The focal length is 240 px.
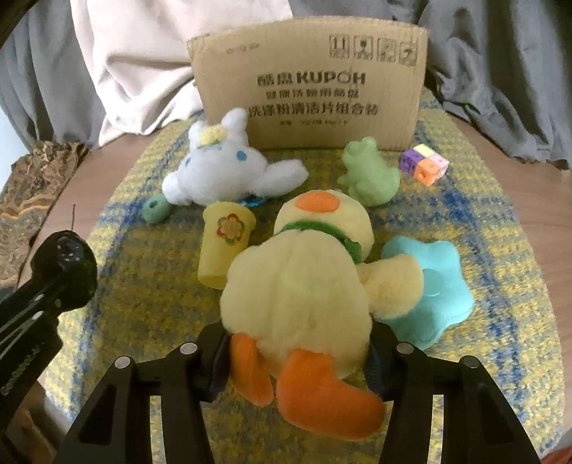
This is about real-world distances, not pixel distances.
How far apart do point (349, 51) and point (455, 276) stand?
0.201 m

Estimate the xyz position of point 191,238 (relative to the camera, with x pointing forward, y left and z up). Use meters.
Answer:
(0.203, 0.086, -0.005)

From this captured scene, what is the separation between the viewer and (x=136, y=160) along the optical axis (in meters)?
0.337

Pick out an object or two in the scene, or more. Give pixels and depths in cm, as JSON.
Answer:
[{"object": "yellow plush duck", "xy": [304, 282], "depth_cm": 8.5}, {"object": "yellow-and-blue woven mat", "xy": [138, 296], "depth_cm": 17.2}]

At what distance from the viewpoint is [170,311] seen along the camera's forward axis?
161 millimetres

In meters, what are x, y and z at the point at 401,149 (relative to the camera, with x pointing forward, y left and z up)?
(0.240, -0.132, 0.098)

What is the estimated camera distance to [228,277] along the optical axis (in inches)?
3.92

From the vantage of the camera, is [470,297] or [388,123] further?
[388,123]

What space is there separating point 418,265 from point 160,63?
521 millimetres

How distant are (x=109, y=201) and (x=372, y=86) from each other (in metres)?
0.362

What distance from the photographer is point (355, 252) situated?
4.43 inches

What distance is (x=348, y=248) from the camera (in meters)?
0.111

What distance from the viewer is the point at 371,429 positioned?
0.166 feet

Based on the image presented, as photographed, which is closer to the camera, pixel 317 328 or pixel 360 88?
pixel 317 328

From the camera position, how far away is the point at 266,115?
0.228 metres

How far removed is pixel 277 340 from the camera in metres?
0.078

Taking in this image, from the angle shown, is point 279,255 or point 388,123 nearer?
point 279,255

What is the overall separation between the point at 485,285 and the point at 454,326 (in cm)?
4.9
